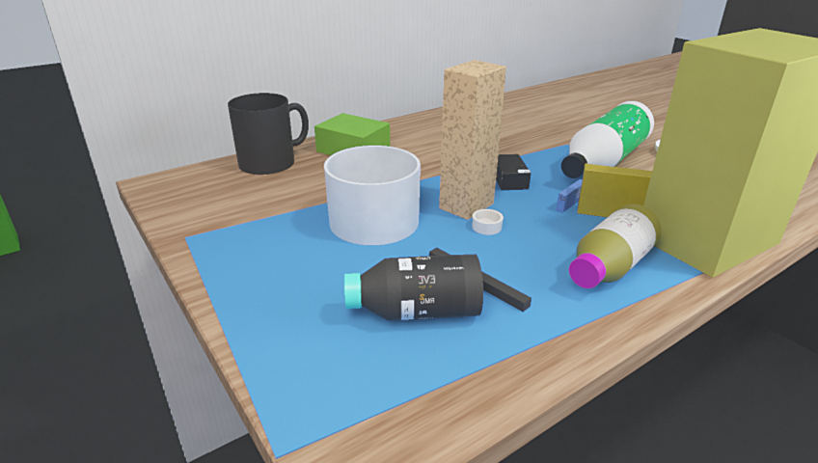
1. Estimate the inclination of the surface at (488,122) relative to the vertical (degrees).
~0 degrees
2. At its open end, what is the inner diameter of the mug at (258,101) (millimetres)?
~76 mm
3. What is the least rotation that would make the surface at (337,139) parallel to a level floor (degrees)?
~90 degrees
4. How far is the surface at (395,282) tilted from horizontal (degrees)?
~41 degrees
